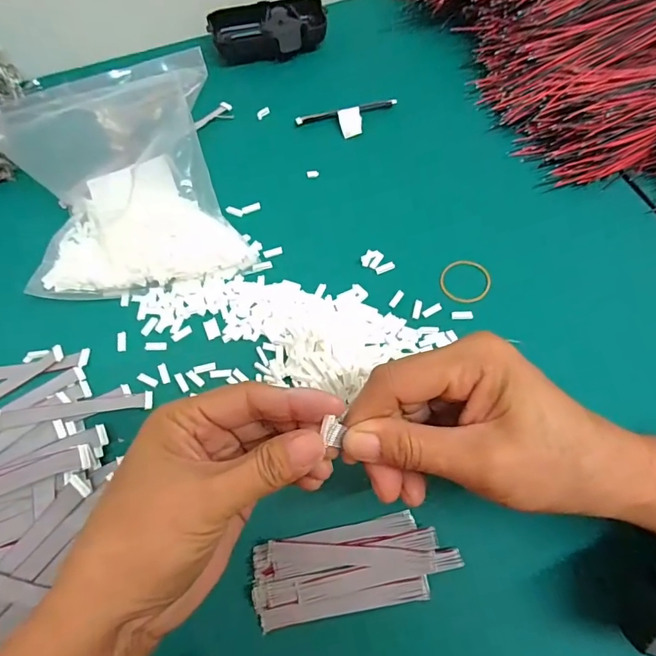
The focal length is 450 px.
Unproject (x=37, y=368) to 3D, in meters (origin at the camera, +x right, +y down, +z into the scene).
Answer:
(-0.193, 0.027, 0.299)

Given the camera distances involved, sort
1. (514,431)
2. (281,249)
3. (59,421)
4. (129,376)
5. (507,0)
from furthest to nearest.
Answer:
(507,0) → (281,249) → (129,376) → (59,421) → (514,431)

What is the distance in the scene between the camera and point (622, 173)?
360 millimetres

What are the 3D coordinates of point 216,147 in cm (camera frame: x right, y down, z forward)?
(-9.6, -15.5, 38.7)

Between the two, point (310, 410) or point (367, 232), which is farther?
point (367, 232)

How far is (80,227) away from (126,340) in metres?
0.11

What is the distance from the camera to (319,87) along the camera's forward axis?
0.42 metres

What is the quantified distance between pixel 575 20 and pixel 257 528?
453 millimetres

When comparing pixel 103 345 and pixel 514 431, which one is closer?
pixel 514 431

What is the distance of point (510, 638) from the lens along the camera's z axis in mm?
244

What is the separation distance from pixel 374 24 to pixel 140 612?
0.49 metres

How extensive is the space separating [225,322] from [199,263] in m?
0.05

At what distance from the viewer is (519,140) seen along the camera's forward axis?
14.99 inches

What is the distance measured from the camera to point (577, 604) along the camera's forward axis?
237mm

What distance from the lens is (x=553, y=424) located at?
0.18 m

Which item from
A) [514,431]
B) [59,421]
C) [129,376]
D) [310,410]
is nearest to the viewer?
[514,431]

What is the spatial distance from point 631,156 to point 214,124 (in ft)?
1.13

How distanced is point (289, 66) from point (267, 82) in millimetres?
27

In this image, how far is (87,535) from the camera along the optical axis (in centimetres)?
17.1

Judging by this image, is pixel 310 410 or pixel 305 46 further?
pixel 305 46

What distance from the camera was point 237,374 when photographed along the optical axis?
293 mm

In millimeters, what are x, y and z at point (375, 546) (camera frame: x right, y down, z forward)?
(25, 116, 239)

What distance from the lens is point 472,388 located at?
0.18m
